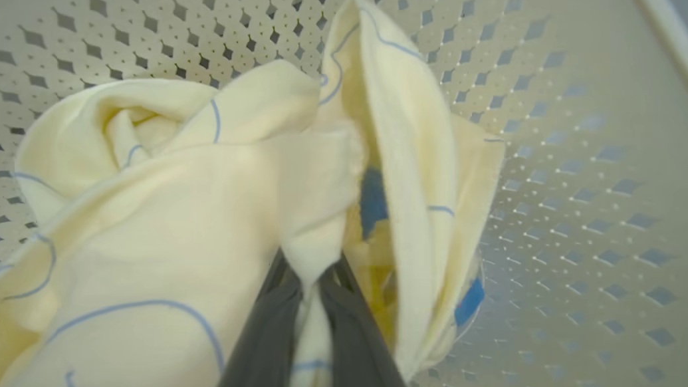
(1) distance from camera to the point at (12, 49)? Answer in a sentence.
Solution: I'd say 112 millimetres.
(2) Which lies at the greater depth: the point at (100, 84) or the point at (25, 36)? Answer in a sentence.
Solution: It would be the point at (100, 84).
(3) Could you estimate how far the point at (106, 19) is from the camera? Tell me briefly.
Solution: Approximately 123 millimetres.
